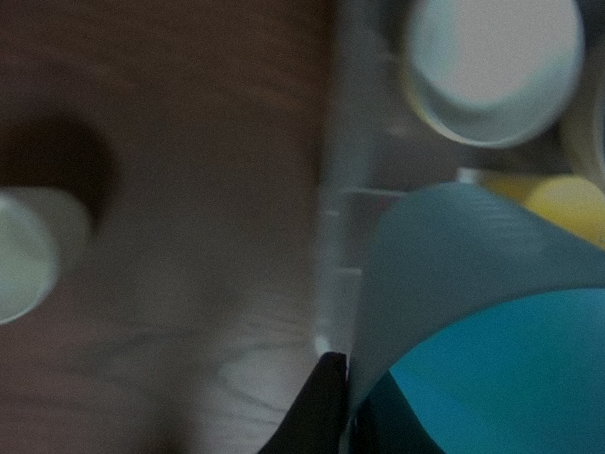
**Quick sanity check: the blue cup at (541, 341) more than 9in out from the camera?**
No

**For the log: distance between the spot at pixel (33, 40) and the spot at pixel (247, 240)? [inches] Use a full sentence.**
Between the spot at pixel (33, 40) and the spot at pixel (247, 240), the distance is 7.7in.

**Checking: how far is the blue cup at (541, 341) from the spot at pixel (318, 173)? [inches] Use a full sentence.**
The direct distance between the blue cup at (541, 341) and the spot at pixel (318, 173) works out to 8.8in.

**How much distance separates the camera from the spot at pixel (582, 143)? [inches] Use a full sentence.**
Seen from the camera, the spot at pixel (582, 143) lies at a depth of 11.0in.

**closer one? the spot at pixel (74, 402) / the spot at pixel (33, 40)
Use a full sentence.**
Between the spot at pixel (74, 402) and the spot at pixel (33, 40), the lens is nearest to the spot at pixel (33, 40).

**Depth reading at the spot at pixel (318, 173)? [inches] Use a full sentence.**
Seen from the camera, the spot at pixel (318, 173) lies at a depth of 12.8in.

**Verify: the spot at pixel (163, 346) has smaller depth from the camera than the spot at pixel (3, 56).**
No

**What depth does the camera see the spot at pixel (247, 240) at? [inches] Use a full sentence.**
The photo places the spot at pixel (247, 240) at a depth of 13.1in.

